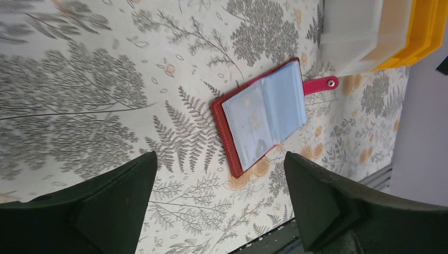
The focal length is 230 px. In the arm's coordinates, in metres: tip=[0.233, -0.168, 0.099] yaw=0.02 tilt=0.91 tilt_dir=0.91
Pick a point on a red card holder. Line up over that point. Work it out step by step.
Red card holder: at (324, 84)
Going straight down, the gripper lands at: (163, 132)
Offset right in the picture ≈ 0.245 m
Offset up in the picture ≈ 0.043 m
Picture right, in the arm's axes = (cos(yaw), sin(yaw)) = (cos(0.02), sin(0.02)) = (1.000, 0.020)
Picture up, in the arm's axes = (-sin(yaw), cos(yaw)) = (-0.020, 1.000)
Move = offset right × picture right + offset up × picture up = 0.245 × (1.000, 0.020) + 0.043 × (-0.020, 1.000) = (0.244, 0.048) m
New position = tip + move = (0.233, -0.168) + (0.244, 0.048) = (0.477, -0.120) m
Distance to move = √(0.244² + 0.048²) = 0.249 m
Lined up before the move (within 0.02 m)? 0.249 ≥ 0.02, so no
